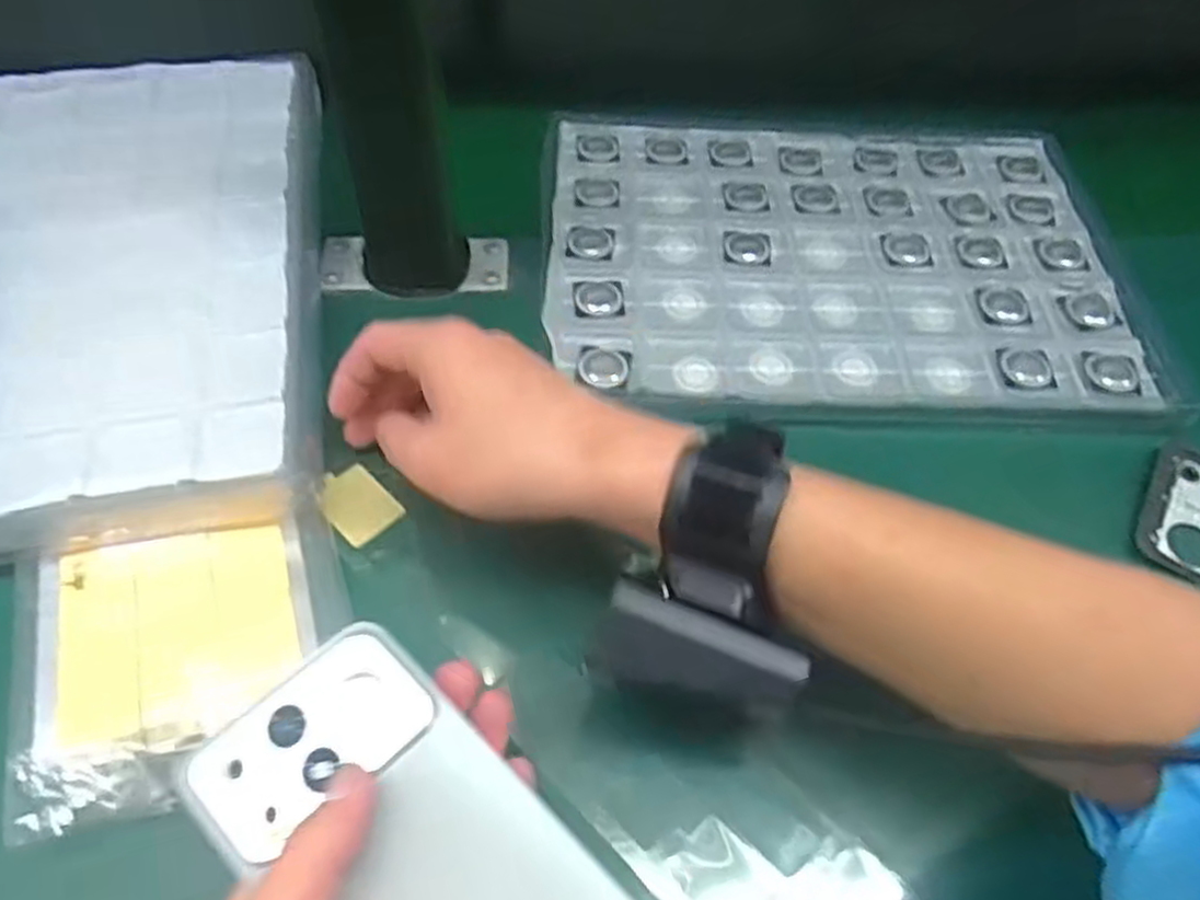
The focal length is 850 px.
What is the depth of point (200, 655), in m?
0.32
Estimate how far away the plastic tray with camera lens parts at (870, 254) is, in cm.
46.8
